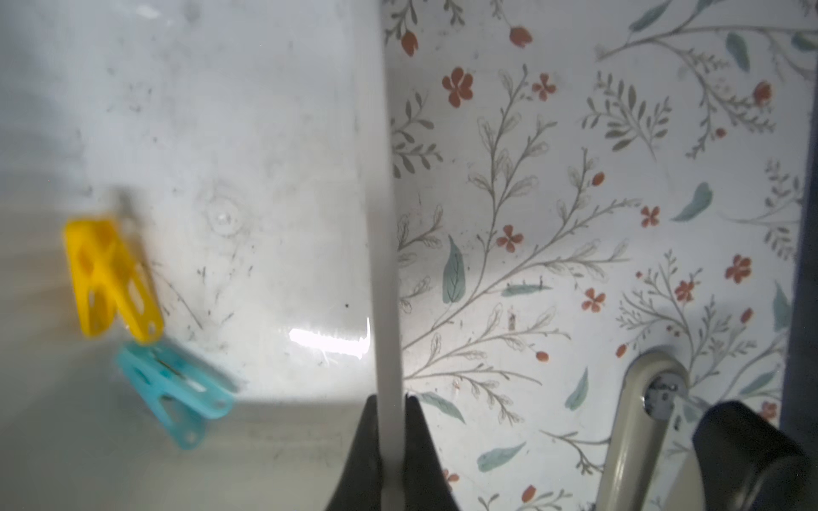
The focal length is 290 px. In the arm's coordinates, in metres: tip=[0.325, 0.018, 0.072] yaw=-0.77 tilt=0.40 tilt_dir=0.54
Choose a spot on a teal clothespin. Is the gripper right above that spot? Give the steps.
Teal clothespin: at (177, 393)
Going straight down, the gripper lands at: (386, 339)
Gap right in the picture ≈ -0.101 m
Gap up in the picture ≈ -0.017 m
Picture right, in the arm's axes = (cos(yaw), sin(yaw)) = (cos(-0.77), sin(-0.77)) = (0.718, -0.696)
Picture up, in the arm's axes = (-sin(yaw), cos(yaw)) = (0.696, 0.718)
Move = gap right * picture right + gap up * picture up = -0.101 * (0.718, -0.696) + (-0.017) * (0.696, 0.718) = (-0.084, 0.058) m
New position = tip + move = (0.325, 0.018) + (-0.084, 0.058) = (0.241, 0.076) m
Distance to move = sqrt((-0.084)^2 + 0.058^2) = 0.102 m
Lined up (within 0.02 m)? 0.102 >= 0.02, so no
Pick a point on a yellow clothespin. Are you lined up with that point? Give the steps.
Yellow clothespin: at (111, 278)
Going straight down, the gripper lands at: (386, 339)
Gap right in the picture ≈ -0.113 m
Gap up in the picture ≈ 0.037 m
Picture right, in the arm's axes = (cos(yaw), sin(yaw)) = (cos(-0.77), sin(-0.77)) = (0.718, -0.696)
Picture up, in the arm's axes = (-sin(yaw), cos(yaw)) = (0.696, 0.718)
Move = gap right * picture right + gap up * picture up = -0.113 * (0.718, -0.696) + 0.037 * (0.696, 0.718) = (-0.055, 0.105) m
New position = tip + move = (0.325, 0.018) + (-0.055, 0.105) = (0.270, 0.123) m
Distance to move = sqrt((-0.055)^2 + 0.105^2) = 0.119 m
Lined up (within 0.02 m)? 0.119 >= 0.02, so no
